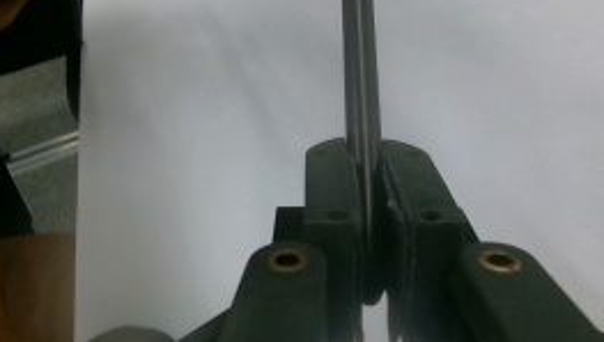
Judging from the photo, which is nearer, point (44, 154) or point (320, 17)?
point (320, 17)

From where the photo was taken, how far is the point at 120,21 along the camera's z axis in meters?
0.391

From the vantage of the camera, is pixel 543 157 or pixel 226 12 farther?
pixel 226 12

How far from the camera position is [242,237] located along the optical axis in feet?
0.759

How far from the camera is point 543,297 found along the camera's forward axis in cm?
6.2

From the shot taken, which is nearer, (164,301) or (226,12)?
(164,301)

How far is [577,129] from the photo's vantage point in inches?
9.47

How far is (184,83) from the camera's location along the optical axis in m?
0.319

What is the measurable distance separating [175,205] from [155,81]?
0.112 meters

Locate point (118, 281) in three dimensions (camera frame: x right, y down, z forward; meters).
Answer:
(-0.082, 0.049, 0.226)

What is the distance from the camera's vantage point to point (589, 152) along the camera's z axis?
0.230 meters

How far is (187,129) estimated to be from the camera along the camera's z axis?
0.289 meters

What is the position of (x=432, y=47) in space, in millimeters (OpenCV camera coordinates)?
(81, -77, 305)

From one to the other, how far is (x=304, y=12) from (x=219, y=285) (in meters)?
0.217

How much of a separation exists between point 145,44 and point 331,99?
15.9 centimetres

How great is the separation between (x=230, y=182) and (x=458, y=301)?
0.641 feet

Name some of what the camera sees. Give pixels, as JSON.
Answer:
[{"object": "brush handle", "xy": [359, 49]}]

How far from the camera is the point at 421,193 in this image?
8.3 centimetres
